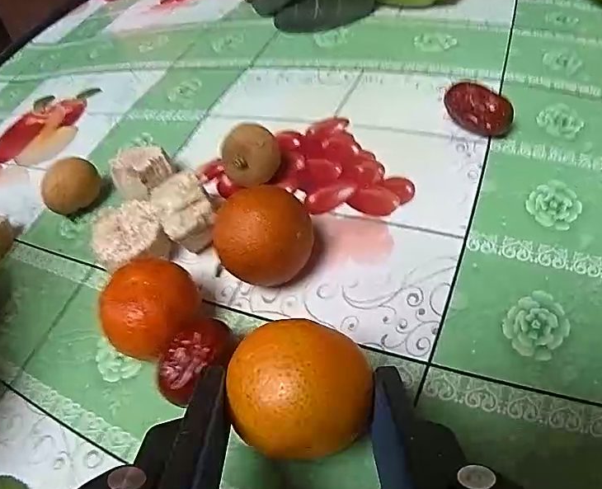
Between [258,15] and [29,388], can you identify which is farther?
[258,15]

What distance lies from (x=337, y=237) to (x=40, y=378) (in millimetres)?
120

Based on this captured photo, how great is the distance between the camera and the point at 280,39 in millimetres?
286

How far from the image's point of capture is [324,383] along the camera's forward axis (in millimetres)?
106

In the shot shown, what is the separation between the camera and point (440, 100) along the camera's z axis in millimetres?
213

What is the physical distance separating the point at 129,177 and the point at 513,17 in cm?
22.4

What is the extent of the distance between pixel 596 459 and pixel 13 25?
1.88 meters

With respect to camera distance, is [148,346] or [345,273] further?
[345,273]

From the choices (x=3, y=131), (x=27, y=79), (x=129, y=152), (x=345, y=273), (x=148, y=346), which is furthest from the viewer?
(x=27, y=79)

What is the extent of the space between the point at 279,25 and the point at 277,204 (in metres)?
0.19

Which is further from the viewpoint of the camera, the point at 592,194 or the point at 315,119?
the point at 315,119

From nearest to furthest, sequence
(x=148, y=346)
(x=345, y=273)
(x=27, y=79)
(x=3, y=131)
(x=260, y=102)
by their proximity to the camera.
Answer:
(x=148, y=346), (x=345, y=273), (x=260, y=102), (x=3, y=131), (x=27, y=79)

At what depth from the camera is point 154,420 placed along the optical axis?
5.70 inches

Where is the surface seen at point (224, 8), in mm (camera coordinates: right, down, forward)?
(-56, -175, 347)

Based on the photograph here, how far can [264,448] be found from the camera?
0.11 meters

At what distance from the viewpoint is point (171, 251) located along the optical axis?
7.46 inches

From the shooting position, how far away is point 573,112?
19.1 centimetres

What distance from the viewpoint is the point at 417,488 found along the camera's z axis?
0.07 m

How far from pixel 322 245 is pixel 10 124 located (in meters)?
0.28

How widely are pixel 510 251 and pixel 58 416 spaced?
16.0cm

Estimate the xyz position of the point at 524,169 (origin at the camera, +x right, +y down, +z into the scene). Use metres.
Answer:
(0.083, -0.028, 0.176)

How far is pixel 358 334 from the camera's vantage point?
150mm

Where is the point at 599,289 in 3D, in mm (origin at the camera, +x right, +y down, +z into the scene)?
(93, 14, 138)
